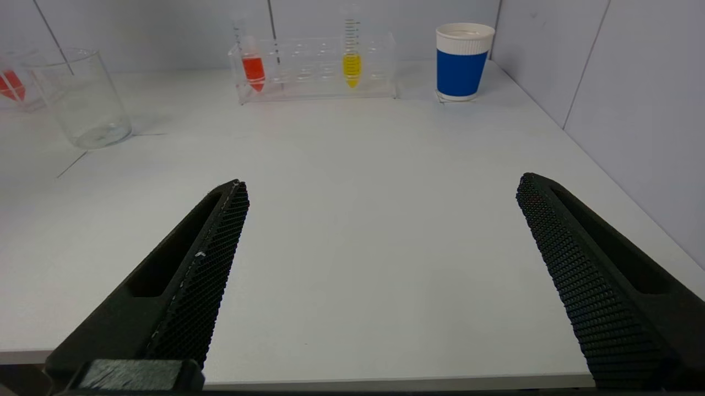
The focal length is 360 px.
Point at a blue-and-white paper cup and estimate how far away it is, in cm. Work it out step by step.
Pixel: (464, 39)
Opposite edges: (465, 22), (465, 100)
Span in pixels = 100 − 22 = 78 px
Actual span ≈ 10.7 cm
Depth = focal length × actual span / span in pixels = 360 × 10.7 / 78 = 49.4 cm
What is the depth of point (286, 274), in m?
0.276
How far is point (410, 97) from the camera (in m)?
0.534
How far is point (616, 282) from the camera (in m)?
0.078
